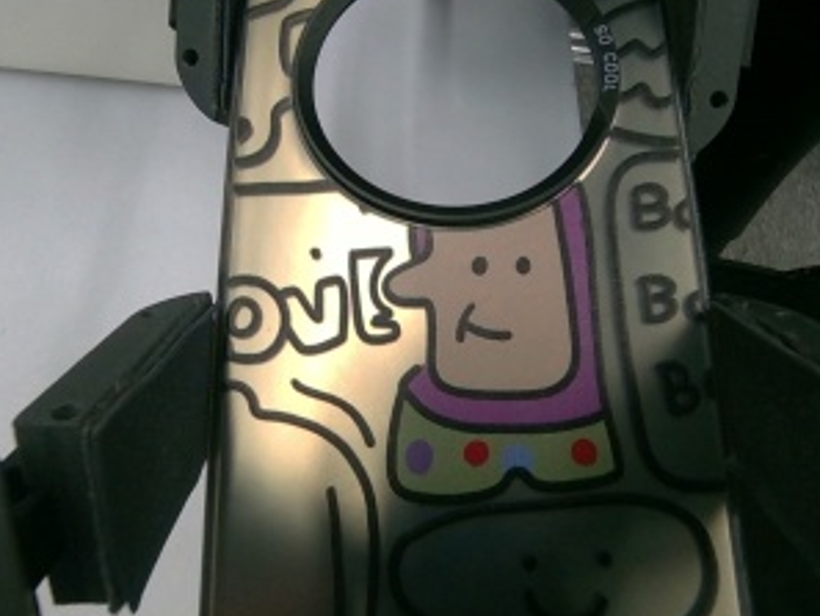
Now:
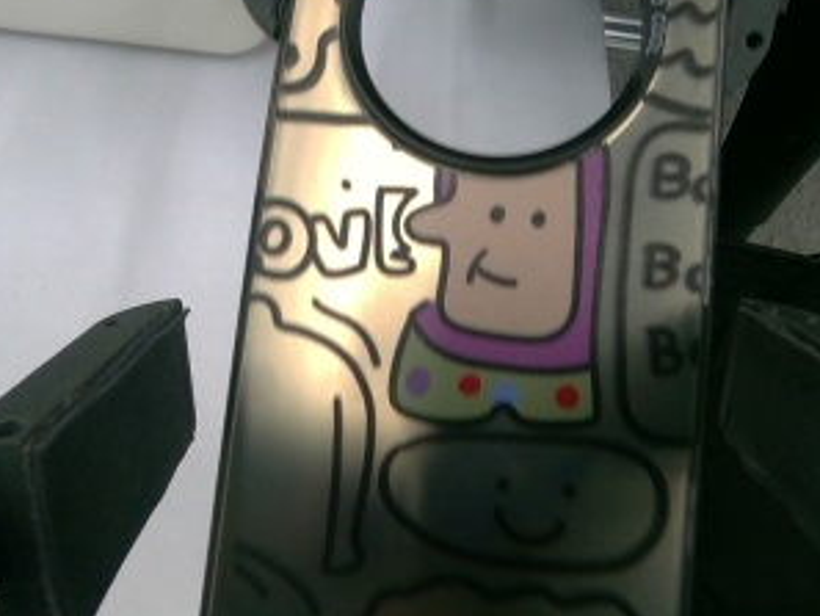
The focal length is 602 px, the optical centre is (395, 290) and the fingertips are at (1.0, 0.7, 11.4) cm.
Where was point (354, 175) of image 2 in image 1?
[323, 242]
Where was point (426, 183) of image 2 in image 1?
[400, 242]
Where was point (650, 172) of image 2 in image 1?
[628, 205]
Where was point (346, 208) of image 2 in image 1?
[318, 278]
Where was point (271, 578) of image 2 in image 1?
out of view
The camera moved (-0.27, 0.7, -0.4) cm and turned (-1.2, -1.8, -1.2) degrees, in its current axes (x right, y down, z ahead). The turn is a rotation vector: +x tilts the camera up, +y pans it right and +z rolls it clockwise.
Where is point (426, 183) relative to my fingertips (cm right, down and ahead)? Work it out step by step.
Same point in image 1: (400, 242)
Lens distortion: small
Corrected for the turn = (400, 242) rotated by (1.2, 1.8, 1.2) degrees = (420, 230)
Shift in y = 230 - 183 = 47 px
Pixels from centre = 230 - 290 = -60 px
Depth = (focal length · move down - pixels from centre · move ahead) / shift = (602 · 0.7 - (-60) · (-0.4)) / 47 = (421.4 - 24) / 47 = 397.4 / 47 = 8.5 cm
Right of the camera = (x - centre x) · depth / focal length = (426 - 395) · 8.5 / 602 = 0.4 cm
Down from the camera = (y - centre y) · depth / focal length = (183 - 290) · 8.5 / 602 = -1.5 cm
From the fingertips = (right, down, depth) - fingertips = (0.4, -1.5, 8.5) - (1.0, 0.7, 11.4) = (-0.6, -2.2, -2.9) cm
Between the fingers? no
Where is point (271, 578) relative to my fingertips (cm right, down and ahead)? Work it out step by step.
Same point in image 1: out of view, so can't triangulate
Estimated depth ≈ 8.8 cm
Right of the camera = (x - centre x) · depth / focal length = (271 - 395) · 8.8 / 602 = -1.8 cm
Down from the camera = (y - centre y) · depth / focal length = (578 - 290) · 8.8 / 602 = 4.2 cm
From the fingertips = (right, down, depth) - fingertips = (-1.8, 4.2, 8.8) - (1.0, 0.7, 11.4) = (-2.8, 3.5, -2.6) cm
Between the fingers? no
